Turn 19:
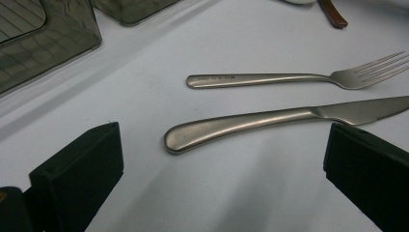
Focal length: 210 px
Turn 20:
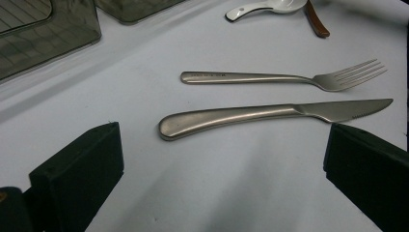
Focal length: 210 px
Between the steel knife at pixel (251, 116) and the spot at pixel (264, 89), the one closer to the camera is the steel knife at pixel (251, 116).
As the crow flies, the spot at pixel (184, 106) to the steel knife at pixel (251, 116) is 52 millimetres.
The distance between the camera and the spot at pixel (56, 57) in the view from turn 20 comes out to 164 millimetres.
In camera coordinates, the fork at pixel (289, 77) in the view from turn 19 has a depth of 179 millimetres.
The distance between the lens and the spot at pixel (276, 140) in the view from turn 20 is 156 millimetres.
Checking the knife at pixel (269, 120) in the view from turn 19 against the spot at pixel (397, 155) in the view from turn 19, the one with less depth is the spot at pixel (397, 155) in the view from turn 19.
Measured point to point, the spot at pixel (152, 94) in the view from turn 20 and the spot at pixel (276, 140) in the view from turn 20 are 100 millimetres apart.
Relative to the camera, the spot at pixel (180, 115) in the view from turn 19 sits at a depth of 148 millimetres.
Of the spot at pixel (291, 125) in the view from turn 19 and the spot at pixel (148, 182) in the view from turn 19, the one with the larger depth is the spot at pixel (291, 125) in the view from turn 19.
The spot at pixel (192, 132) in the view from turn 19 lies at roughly 137 millimetres from the camera.
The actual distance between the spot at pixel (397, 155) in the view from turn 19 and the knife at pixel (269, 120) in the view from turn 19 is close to 88 millimetres.
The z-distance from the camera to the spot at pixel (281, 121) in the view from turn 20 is 168 millimetres.
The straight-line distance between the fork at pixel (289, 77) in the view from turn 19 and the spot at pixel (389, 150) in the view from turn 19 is 123 millimetres.
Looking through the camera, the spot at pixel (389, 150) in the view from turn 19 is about 66 millimetres away.
